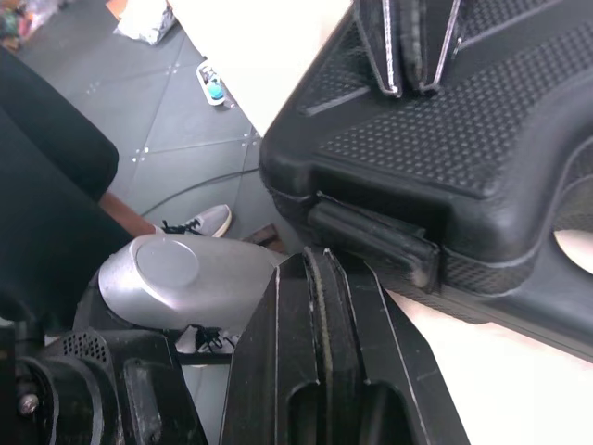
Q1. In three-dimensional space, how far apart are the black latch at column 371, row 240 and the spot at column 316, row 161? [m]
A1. 0.021 m

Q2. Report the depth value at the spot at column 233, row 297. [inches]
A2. 14.3 in

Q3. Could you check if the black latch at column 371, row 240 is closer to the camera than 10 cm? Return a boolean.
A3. true

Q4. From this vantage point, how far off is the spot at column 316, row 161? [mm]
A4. 82 mm

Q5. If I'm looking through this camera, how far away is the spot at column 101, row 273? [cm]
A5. 34.0 cm

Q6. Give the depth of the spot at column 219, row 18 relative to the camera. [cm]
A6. 26.9 cm

